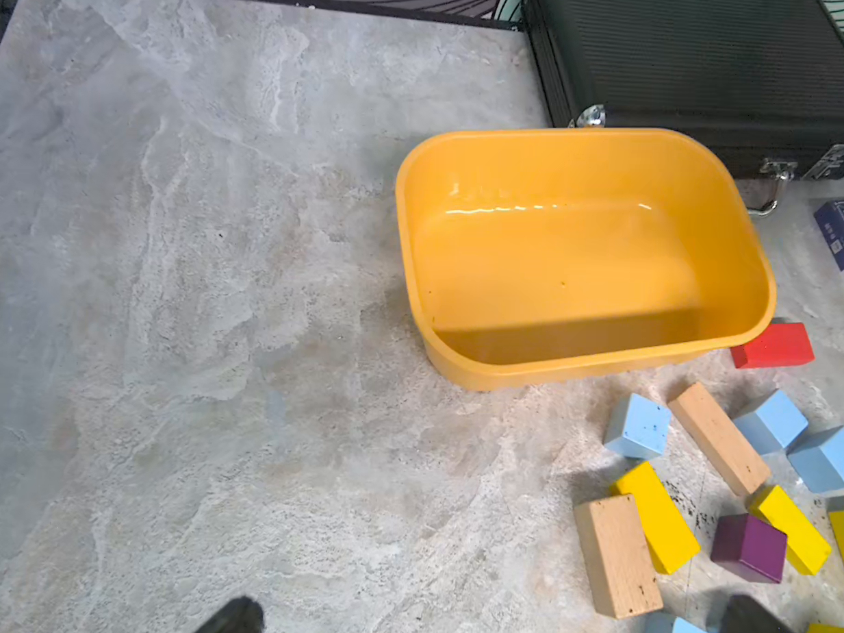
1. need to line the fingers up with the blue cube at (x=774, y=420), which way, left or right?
Looks like right.
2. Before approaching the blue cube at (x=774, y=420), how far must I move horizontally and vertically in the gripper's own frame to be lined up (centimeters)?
It's 19.3 centimeters right and 9.4 centimeters down in the gripper's frame.
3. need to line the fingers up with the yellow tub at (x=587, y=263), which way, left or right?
Looks like right.
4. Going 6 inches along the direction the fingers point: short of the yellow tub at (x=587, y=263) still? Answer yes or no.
Yes
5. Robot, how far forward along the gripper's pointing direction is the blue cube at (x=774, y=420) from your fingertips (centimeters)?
Approximately 19.6 centimeters.
